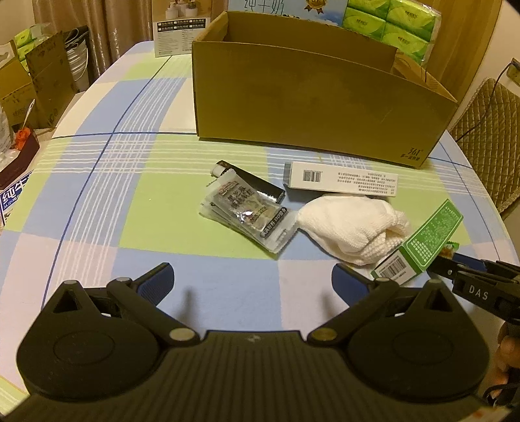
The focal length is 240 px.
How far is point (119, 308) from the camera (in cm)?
7.5
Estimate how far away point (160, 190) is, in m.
0.245
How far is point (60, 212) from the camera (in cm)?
21.1
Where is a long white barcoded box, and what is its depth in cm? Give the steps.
Pixel: (341, 179)
Edge pixels: (339, 193), (342, 166)
Apparent size = sqrt((342 - 339)^2 + (193 - 166)^2) = 27 px
Actual size ≈ 2.7 cm
Distance = focal length * actual size / apparent size = 240 * 2.7 / 27 = 24.0 cm
